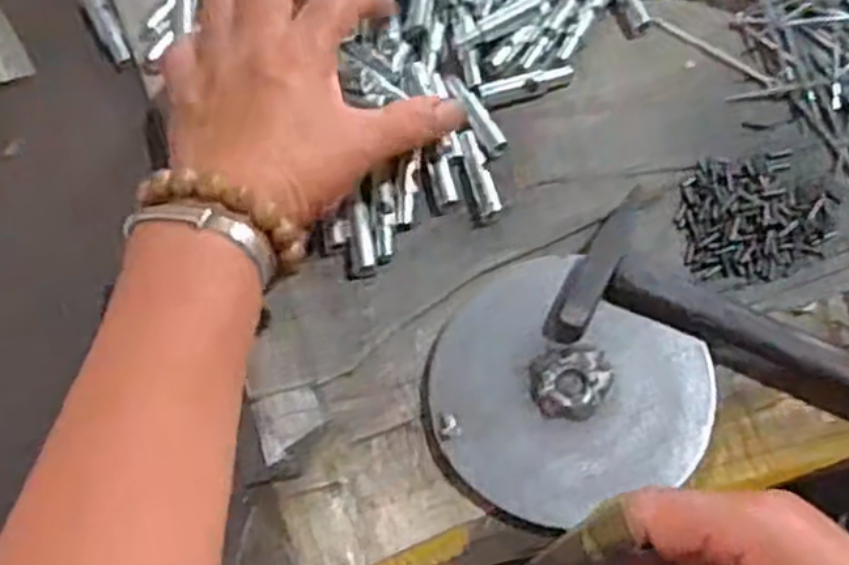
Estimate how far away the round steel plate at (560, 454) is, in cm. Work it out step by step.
Edge pixels: (420, 393), (717, 393)
Physical span ≈ 13.5 cm
Span in pixels = 717 − 420 = 297 px
Focal length ≈ 890 px
Distance from the camera = focal length × physical span ÷ span in pixels = 890 × 13.5 ÷ 297 = 40.5 cm
